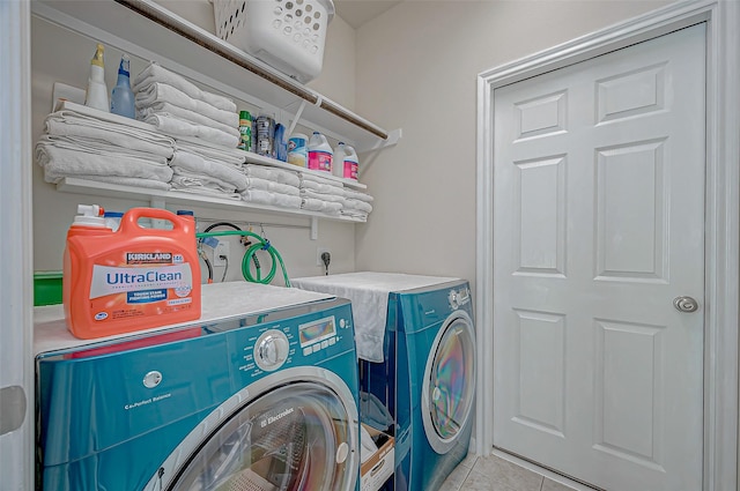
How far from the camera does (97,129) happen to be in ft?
3.16

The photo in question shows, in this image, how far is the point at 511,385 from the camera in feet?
5.72

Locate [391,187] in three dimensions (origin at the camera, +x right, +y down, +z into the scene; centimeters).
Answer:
(15, -40, 216)

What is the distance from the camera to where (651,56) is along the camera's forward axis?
139cm

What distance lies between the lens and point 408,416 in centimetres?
123

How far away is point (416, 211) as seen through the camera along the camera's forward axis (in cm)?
204

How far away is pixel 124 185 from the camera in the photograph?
1.04 metres

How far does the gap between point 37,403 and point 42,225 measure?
0.91 m

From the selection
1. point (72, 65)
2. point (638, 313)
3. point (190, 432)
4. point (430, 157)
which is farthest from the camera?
point (430, 157)

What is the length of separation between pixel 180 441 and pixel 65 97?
1263 mm

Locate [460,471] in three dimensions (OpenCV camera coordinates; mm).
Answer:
(478, 1192, 1631)

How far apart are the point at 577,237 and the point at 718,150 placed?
57 cm

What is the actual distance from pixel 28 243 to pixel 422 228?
177 centimetres

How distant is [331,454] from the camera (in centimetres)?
92

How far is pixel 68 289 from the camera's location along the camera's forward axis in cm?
62

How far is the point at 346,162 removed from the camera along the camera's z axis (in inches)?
79.5

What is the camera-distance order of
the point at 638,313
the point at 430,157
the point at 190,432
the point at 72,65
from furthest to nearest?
the point at 430,157, the point at 638,313, the point at 72,65, the point at 190,432

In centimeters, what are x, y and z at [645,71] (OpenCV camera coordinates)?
(125, -79, 140)

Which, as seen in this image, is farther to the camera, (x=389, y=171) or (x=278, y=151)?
(x=389, y=171)

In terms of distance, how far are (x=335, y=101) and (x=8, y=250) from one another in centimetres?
209

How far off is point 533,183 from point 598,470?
1.45 meters

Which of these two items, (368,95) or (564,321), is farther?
(368,95)

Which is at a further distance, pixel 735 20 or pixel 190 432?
pixel 735 20
